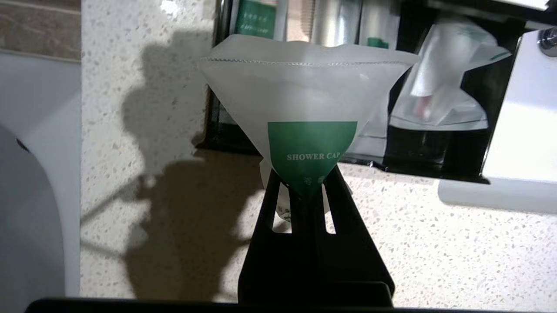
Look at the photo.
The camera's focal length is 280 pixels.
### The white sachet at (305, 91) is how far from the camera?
~8.4 centimetres

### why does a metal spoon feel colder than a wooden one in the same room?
Metal conducts heat away from your hand faster than wood does.

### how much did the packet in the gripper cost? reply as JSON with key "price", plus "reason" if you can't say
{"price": null, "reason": "can't tell the price from the photo"}

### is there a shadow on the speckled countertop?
Yes, a dark shadow falls across the left part of the countertop.

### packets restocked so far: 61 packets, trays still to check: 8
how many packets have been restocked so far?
61 packets

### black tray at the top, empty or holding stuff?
Holding several items

